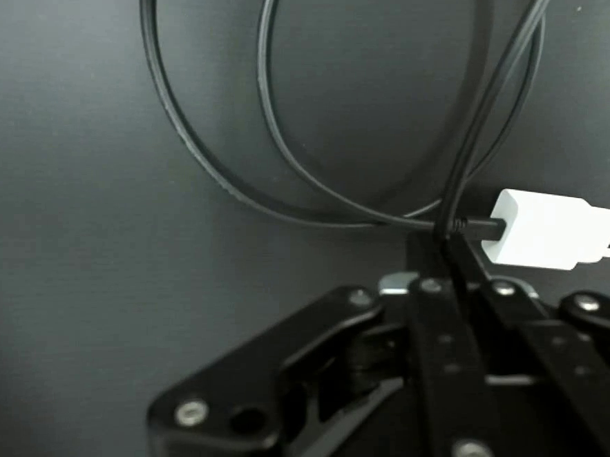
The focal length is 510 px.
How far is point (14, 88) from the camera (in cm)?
21.6
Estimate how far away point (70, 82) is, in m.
0.219
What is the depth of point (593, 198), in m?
0.296
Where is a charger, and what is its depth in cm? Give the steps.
Location: (558, 235)
Opposite edges: (556, 268), (565, 196)
Apparent span = √((565 - 556)² + (268 - 196)²) = 73 px
Actual span ≈ 4.2 cm
Depth = focal length × actual span / apparent span = 510 × 4.2 / 73 = 29.3 cm
